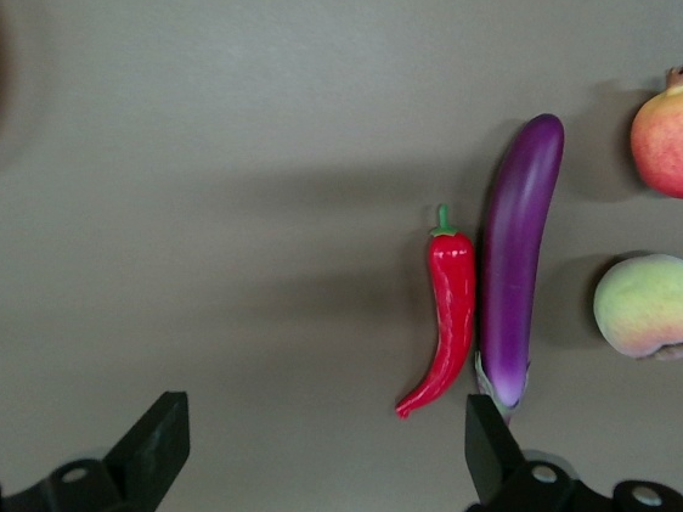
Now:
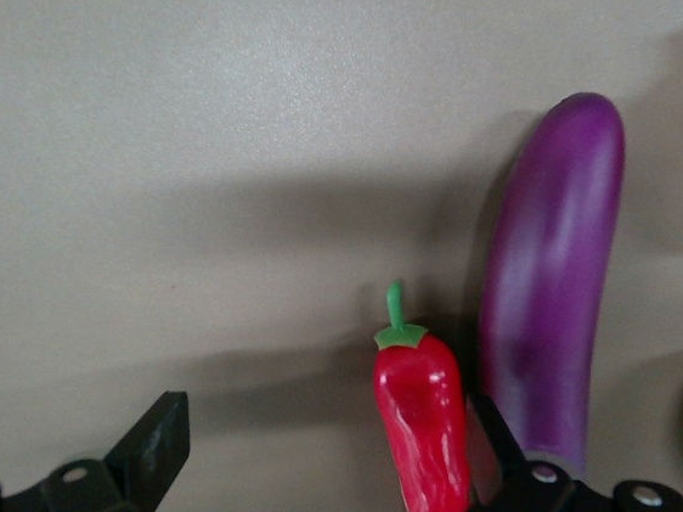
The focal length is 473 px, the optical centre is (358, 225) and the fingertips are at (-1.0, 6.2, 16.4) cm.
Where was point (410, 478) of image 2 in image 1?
[444, 306]
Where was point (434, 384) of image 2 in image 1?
[461, 256]
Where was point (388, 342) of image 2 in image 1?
[439, 233]
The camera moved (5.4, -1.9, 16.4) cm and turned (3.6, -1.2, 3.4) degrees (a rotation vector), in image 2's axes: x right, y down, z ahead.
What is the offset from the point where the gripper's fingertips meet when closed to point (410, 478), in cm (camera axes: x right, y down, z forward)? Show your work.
Match in image 1: (444, 306)
Lens distortion: small
With the camera's turn undone = (444, 306) rotated by (-3.6, 1.2, -3.4) degrees = (461, 332)
Parallax in y = 332 - 478 = -146 px
Pixels from centre = 332 - 225 = 107 px
Depth = (focal length · move down - pixels from centre · move ahead) / parallax = (473 · (-1.9) - 107 · 16.4) / (-146) = (-898.7 - 1754.8) / (-146) = -2653.5 / (-146) = 18.2 cm
Right of the camera = (x - centre x) · depth / focal length = (410 - 358) · 18.2 / 473 = 2.0 cm
Down from the camera = (y - centre y) · depth / focal length = (478 - 225) · 18.2 / 473 = 9.7 cm
Offset = (right, down, depth) - fingertips = (2.0, 9.7, 18.2) - (-1.0, 6.2, 16.4) = (3.0, 3.5, 1.8) cm
Between the fingers? no
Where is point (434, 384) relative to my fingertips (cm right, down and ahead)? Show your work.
Match in image 1: (461, 256)
Lens distortion: small
With the camera's turn undone = (461, 256) rotated by (-3.6, 1.2, -3.4) degrees = (475, 280)
Parallax in y = 280 - 384 = -104 px
Pixels from centre = 280 - 225 = 55 px
Depth = (focal length · move down - pixels from centre · move ahead) / parallax = (473 · (-1.9) - 55 · 16.4) / (-104) = (-898.7 - 902) / (-104) = -1800.7 / (-104) = 17.3 cm
Right of the camera = (x - centre x) · depth / focal length = (434 - 358) · 17.3 / 473 = 2.8 cm
Down from the camera = (y - centre y) · depth / focal length = (384 - 225) · 17.3 / 473 = 5.8 cm
Offset = (right, down, depth) - fingertips = (2.8, 5.8, 17.3) - (-1.0, 6.2, 16.4) = (3.8, -0.4, 0.9) cm
Between the fingers? maybe
